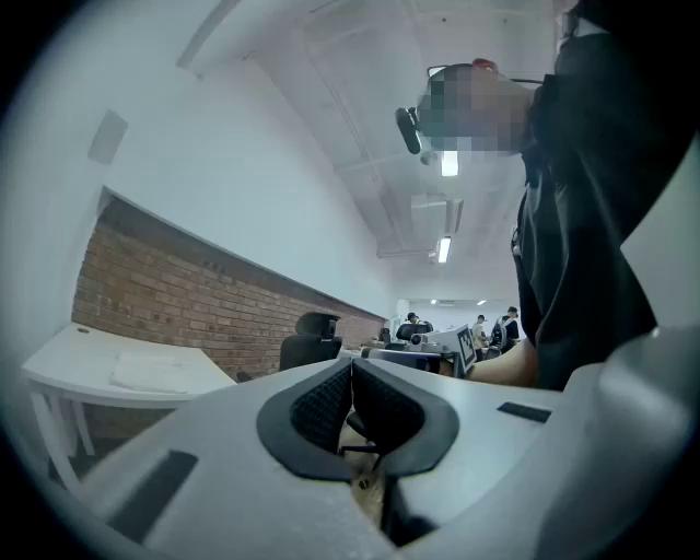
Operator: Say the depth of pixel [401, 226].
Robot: about 3.41m
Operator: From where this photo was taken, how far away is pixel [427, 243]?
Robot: about 3.68m
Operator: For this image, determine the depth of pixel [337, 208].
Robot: about 2.22m
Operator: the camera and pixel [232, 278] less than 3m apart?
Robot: yes
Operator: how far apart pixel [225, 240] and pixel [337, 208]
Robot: about 1.63m
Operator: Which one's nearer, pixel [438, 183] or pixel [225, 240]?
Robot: pixel [225, 240]
